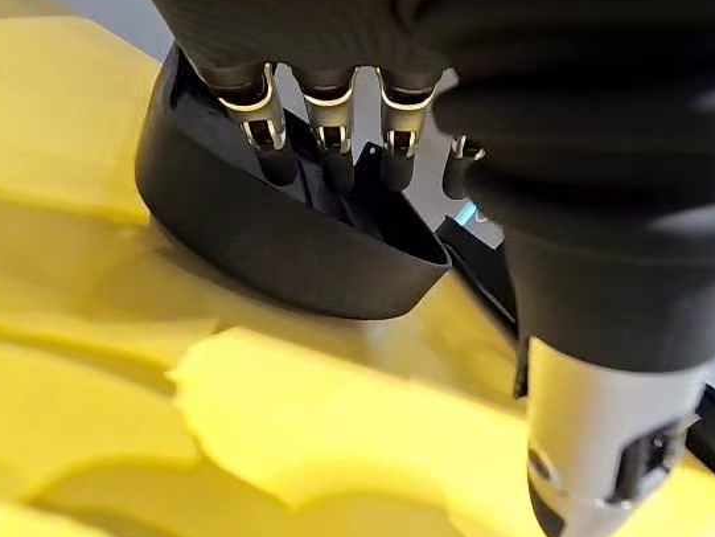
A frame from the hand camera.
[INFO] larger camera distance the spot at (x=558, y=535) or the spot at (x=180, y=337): The spot at (x=180, y=337)
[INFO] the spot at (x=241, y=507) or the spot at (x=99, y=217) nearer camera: The spot at (x=241, y=507)
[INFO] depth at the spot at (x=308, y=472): 10.7 cm
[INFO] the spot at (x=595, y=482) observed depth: 7.1 cm
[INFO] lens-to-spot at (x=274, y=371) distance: 13.3 cm
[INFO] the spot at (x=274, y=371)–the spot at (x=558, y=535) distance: 8.8 cm
